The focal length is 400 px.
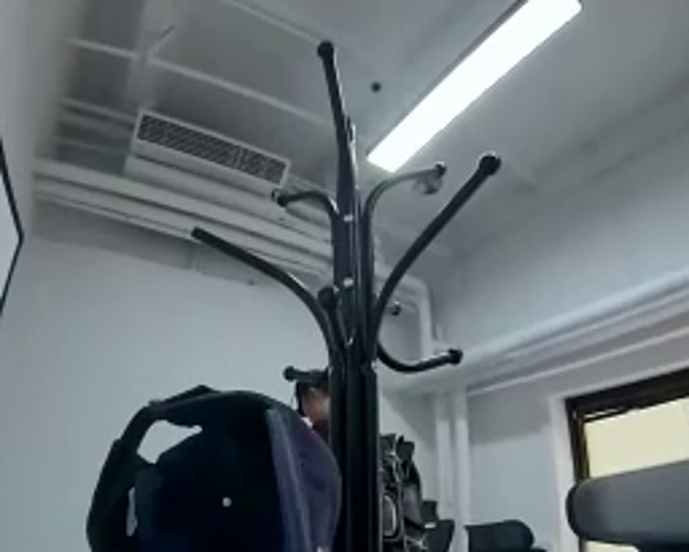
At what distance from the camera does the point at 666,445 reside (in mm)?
2258

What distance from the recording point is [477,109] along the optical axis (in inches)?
99.77

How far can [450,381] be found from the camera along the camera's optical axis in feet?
9.757

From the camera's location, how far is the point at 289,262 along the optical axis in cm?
278.7

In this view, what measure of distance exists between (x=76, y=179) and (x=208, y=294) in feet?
3.529

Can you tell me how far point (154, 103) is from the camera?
2404 millimetres

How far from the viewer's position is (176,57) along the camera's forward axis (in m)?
2.200

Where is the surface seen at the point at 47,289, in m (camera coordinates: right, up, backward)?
(-1.685, -0.015, -2.001)

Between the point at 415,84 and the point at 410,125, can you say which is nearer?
the point at 410,125

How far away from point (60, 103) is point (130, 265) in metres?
1.074

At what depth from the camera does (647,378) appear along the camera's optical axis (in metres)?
2.477

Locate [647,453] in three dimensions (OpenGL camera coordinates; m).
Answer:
(2.145, -1.131, -2.329)

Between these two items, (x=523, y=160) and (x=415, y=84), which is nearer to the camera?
(x=415, y=84)

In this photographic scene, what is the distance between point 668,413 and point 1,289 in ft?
11.457

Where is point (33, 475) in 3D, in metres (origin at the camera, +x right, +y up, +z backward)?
(-1.485, -0.894, -1.464)

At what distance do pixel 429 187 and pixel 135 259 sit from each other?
1884 mm

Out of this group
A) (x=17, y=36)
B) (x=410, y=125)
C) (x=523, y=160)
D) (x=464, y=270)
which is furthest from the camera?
(x=464, y=270)

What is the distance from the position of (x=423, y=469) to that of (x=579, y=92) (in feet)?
9.375

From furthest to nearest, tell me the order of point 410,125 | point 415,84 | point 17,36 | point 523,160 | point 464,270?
1. point 464,270
2. point 523,160
3. point 415,84
4. point 410,125
5. point 17,36

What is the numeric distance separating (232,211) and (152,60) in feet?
3.194

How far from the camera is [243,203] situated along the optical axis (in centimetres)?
249.5

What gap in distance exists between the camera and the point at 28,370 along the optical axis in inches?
67.37
